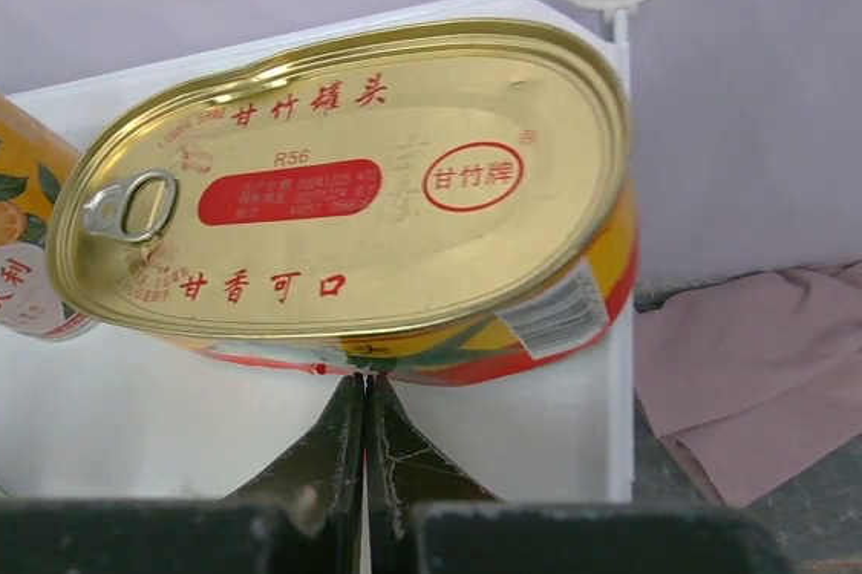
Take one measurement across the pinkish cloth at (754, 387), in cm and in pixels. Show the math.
Real size ≈ 13.7 cm
Opposite edges: (744, 277), (764, 494)
Size in the image = √((764 − 744)² + (494 − 277)²) = 218 px
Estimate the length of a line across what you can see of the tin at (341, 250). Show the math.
Real size ≈ 7.8 cm
Opposite edges: (341, 39), (341, 371)
Size in the image = 371 − 39 = 332 px
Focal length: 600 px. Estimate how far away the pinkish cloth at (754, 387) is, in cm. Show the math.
Distance = focal length × real size / size in the image = 600 × 13.7 / 218 = 37.7 cm
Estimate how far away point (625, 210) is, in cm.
10.6
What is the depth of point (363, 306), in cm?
11.3
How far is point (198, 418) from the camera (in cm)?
17.3
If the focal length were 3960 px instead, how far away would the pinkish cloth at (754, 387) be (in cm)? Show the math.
Distance = focal length × real size / size in the image = 3960 × 13.7 / 218 = 248.9 cm
